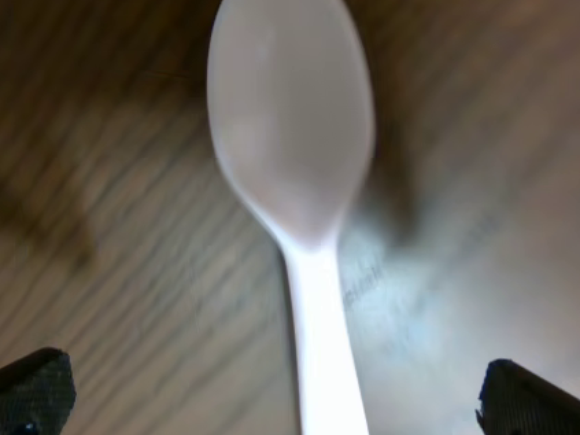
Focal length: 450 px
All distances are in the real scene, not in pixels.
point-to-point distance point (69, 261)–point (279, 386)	7.0 centimetres
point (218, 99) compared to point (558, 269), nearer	Point (218, 99)
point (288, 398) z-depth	13.5 centimetres
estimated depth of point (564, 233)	11.8 centimetres
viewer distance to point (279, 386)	13.3 centimetres
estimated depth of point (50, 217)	10.4 centimetres
